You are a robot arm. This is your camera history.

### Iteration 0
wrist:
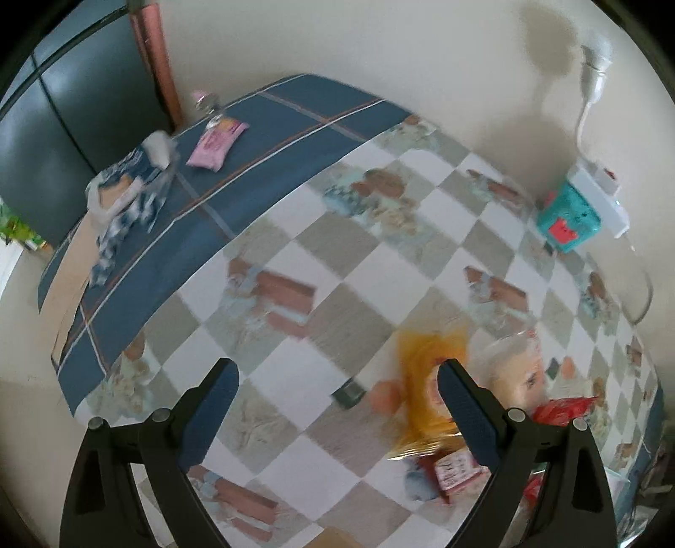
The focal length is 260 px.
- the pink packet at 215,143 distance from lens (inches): 10.8
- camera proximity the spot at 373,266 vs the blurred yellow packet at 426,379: blurred yellow packet at 426,379

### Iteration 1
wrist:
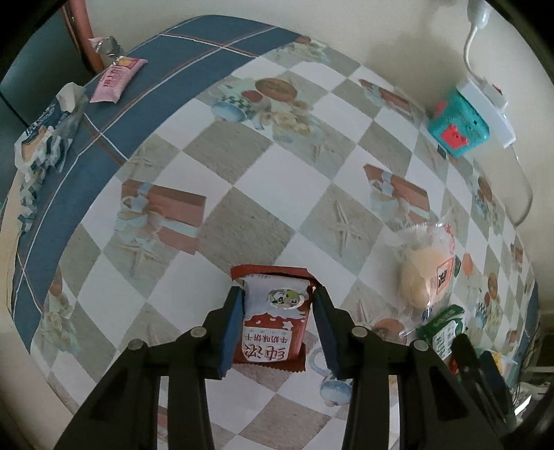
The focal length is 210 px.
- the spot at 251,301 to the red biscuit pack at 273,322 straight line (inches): 0.7
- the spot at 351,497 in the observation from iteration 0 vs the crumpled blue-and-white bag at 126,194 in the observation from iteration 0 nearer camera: spot at 351,497 in the observation from iteration 0
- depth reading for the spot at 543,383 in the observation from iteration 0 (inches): 6.9
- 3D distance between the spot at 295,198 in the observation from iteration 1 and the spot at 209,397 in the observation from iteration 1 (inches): 7.5
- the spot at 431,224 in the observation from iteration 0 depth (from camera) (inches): 10.8
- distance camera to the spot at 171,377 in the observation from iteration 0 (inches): 7.8
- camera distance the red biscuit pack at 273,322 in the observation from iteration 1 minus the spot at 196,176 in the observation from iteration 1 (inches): -2.1
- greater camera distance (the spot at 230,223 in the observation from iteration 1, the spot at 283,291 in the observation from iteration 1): spot at 230,223 in the observation from iteration 1
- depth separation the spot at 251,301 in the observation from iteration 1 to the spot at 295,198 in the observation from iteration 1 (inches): 2.3
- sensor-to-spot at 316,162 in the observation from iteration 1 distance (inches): 7.6
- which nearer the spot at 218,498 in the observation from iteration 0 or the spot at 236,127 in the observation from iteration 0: spot at 218,498 in the observation from iteration 0
